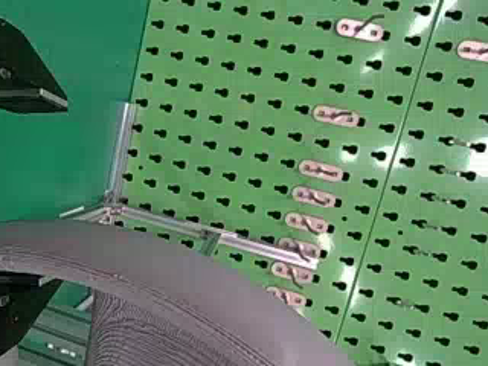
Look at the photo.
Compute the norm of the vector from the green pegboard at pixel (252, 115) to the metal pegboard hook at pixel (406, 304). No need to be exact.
0.44 m
